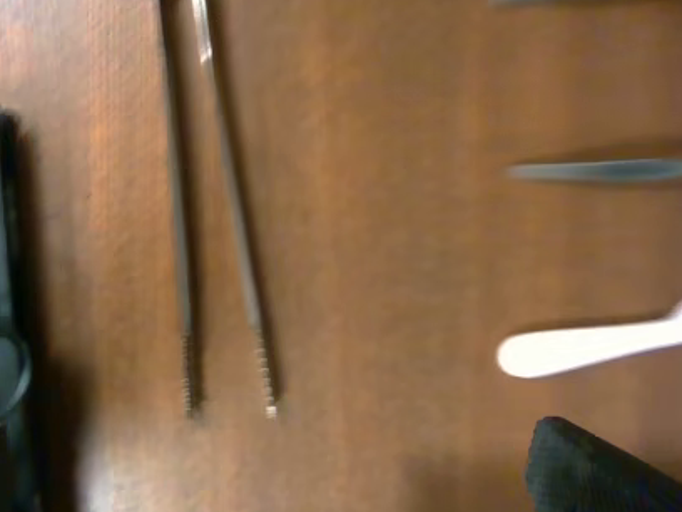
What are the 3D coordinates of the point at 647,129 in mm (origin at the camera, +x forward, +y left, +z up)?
(295, -155, 64)

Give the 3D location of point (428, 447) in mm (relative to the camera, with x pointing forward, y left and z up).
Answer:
(294, -46, -102)

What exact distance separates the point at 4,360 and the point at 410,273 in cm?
19.6

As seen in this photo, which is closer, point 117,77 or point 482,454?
point 117,77

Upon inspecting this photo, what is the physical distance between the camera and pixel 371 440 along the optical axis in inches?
11.37

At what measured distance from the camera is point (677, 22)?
0.29 meters

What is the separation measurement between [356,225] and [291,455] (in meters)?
0.12

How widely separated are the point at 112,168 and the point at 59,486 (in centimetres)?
16.6

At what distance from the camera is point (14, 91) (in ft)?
0.79

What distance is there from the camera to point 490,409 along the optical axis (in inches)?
11.72

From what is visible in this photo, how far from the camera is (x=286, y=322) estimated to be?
0.900 feet

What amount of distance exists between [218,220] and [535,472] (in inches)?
7.75

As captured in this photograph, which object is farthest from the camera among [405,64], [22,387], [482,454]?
[482,454]

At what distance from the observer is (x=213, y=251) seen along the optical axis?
0.26 m

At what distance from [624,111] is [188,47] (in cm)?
22.0

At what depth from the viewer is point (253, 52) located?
0.843 feet

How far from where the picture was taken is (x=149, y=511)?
0.895 ft

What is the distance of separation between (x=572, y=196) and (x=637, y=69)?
7.1 centimetres

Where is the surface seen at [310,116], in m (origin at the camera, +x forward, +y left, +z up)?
(0.265, 0.016, 0.068)

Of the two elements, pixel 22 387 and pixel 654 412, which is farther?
pixel 654 412

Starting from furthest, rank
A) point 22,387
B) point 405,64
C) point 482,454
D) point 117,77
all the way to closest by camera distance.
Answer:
point 482,454, point 405,64, point 117,77, point 22,387

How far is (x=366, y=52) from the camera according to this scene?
0.27 metres

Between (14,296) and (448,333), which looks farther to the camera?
(448,333)
